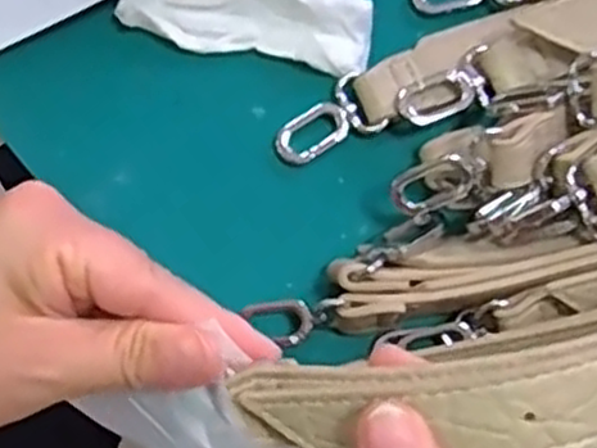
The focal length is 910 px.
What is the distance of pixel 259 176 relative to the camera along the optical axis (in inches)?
13.84

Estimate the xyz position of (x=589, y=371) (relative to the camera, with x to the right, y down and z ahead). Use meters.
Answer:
(0.068, 0.035, 0.224)

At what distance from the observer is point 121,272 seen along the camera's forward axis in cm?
24.6

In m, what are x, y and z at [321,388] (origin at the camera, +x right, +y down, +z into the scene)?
(0.006, 0.042, 0.237)

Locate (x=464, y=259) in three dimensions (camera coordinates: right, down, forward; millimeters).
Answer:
(58, 13, 332)

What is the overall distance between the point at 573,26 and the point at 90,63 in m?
0.182

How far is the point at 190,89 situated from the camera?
354 mm

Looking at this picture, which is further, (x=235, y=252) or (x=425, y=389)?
(x=235, y=252)

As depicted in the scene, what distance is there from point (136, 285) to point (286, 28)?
149 mm

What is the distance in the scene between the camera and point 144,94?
1.158ft

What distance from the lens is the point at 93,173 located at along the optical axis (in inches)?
13.71

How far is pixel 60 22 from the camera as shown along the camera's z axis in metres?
0.348

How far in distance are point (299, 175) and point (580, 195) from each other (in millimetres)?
101

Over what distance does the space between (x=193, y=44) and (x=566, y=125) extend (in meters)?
0.142

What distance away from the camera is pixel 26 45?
1.144 ft

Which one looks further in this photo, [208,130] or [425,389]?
[208,130]

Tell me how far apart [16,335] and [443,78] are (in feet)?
0.630

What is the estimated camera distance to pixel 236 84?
356mm

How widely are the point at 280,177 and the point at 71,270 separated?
12.7cm

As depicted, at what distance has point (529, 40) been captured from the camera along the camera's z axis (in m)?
0.351
